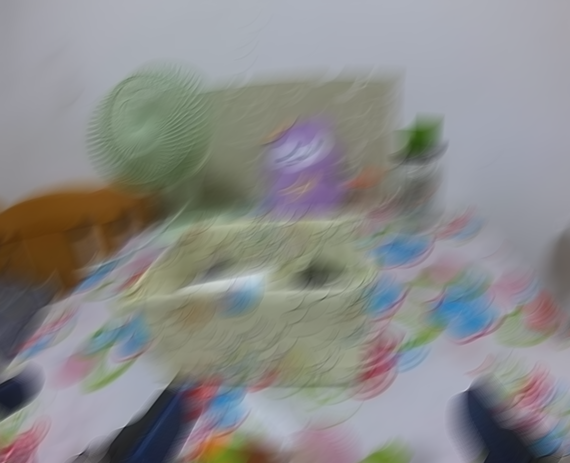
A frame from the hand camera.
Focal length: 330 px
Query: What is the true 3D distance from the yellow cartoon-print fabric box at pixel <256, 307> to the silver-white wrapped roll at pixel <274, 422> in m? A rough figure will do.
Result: About 0.08 meters
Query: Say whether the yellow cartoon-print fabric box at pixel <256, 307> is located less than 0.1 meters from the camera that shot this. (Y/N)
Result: N
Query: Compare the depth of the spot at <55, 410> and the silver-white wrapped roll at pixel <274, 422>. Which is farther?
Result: The spot at <55, 410>
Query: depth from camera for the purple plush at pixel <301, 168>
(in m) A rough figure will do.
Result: About 0.59 meters
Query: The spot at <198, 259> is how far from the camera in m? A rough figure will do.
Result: About 0.38 meters
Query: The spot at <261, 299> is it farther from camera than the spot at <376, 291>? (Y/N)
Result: N
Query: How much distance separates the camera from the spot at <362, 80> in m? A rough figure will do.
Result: About 0.61 meters
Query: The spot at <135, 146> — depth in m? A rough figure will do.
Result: About 0.49 meters
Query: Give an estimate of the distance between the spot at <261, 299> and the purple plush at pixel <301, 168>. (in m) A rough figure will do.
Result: About 0.40 meters
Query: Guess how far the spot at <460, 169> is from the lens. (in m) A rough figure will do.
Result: About 0.64 meters
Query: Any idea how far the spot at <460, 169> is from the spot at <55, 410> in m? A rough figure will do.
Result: About 0.80 meters
